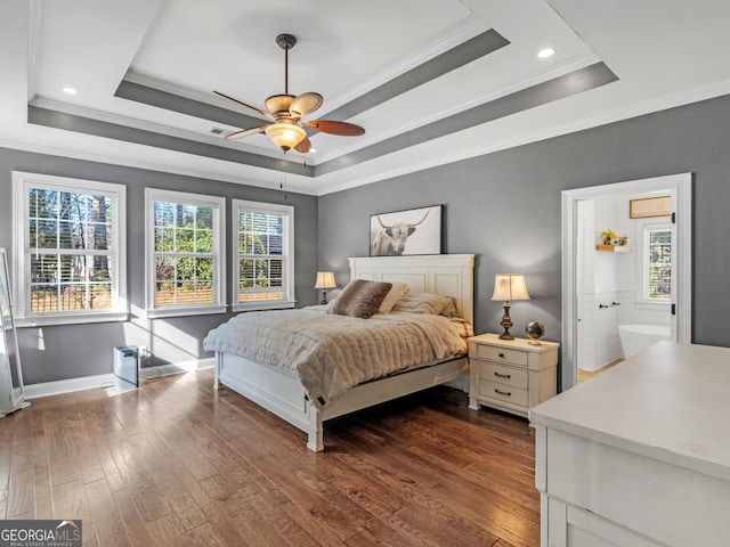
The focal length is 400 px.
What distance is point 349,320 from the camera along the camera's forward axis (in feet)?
12.2

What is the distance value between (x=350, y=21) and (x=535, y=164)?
83.3 inches

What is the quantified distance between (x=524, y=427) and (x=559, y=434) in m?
2.76

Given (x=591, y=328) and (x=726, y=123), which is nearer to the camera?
(x=726, y=123)

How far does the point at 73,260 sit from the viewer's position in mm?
4320

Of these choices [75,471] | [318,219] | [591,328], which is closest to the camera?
[75,471]

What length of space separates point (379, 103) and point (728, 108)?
2552mm

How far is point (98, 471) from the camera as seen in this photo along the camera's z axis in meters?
2.56

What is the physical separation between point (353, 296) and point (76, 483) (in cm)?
263

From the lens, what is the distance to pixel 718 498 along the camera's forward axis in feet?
2.14

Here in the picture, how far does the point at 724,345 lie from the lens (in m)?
2.74

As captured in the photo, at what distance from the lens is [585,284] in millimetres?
4902

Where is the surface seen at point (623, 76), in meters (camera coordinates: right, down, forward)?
(1.72, -1.31, 2.63)

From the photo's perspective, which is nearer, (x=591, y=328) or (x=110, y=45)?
(x=110, y=45)

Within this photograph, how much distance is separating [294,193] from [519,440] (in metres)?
4.59

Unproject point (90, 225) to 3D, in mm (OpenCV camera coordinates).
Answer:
(-3047, -538, 4395)

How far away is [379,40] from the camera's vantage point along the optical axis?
2912 millimetres

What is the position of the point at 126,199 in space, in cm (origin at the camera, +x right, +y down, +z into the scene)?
(-276, -85, 457)

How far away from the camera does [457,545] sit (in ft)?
6.17

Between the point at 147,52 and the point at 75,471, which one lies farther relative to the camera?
the point at 147,52

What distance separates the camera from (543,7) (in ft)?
7.29

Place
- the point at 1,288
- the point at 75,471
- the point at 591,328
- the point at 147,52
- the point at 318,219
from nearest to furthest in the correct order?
the point at 75,471, the point at 147,52, the point at 1,288, the point at 591,328, the point at 318,219

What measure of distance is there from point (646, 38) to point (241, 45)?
2.63 m
